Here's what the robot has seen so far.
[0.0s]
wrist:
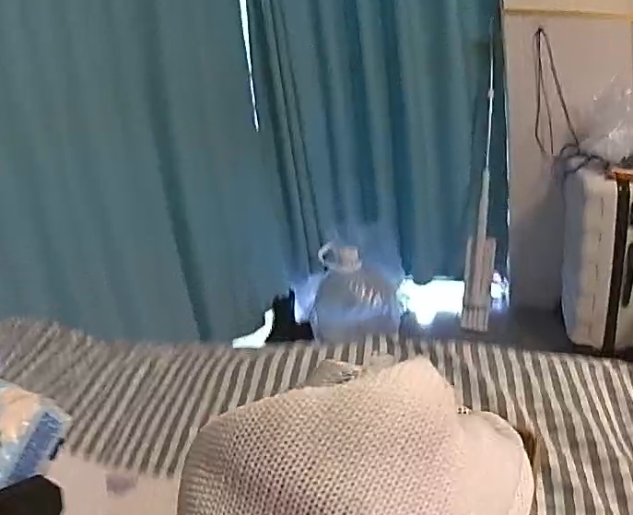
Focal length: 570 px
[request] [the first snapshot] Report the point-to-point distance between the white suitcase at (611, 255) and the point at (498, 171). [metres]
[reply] 0.6 metres
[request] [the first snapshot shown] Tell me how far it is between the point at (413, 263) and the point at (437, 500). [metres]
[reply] 2.1 metres
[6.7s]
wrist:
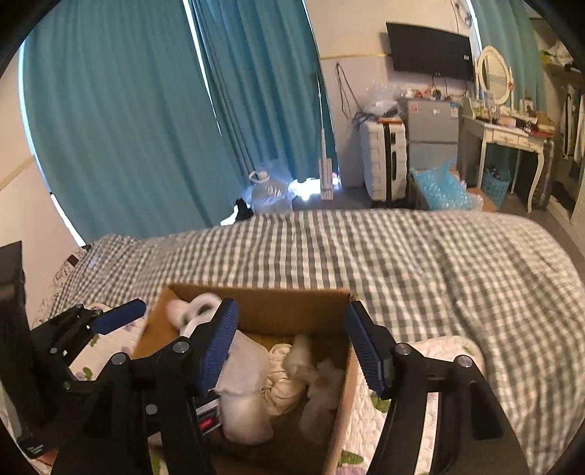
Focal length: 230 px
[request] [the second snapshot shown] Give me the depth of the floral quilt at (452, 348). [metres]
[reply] 0.2 metres
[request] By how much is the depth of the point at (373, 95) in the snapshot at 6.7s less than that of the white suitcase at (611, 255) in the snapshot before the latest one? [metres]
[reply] 0.3 metres
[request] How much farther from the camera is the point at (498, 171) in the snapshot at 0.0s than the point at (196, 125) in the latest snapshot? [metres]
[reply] 0.6 metres
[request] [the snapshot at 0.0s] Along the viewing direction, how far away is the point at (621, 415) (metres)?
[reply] 0.5 metres
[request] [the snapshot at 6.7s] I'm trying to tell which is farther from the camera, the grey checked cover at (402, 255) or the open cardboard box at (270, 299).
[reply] The grey checked cover
